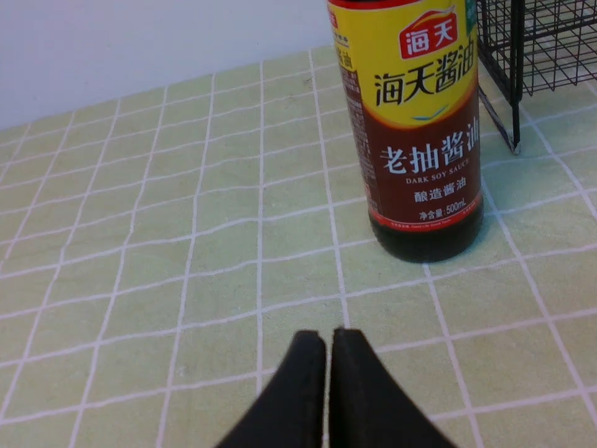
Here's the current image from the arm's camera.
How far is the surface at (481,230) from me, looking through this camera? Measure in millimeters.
About 324 millimeters.

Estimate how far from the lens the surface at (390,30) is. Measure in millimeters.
223 millimeters or so.

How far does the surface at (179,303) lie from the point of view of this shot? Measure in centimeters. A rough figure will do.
I'd estimate 34 centimeters.

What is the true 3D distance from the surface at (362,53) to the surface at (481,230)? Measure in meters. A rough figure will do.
Close to 0.14 meters.

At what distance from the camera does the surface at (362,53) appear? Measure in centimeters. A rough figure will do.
24 centimeters from the camera.

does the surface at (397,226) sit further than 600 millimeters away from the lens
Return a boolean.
false

